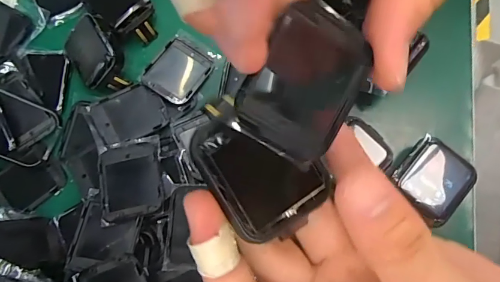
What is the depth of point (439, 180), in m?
0.201
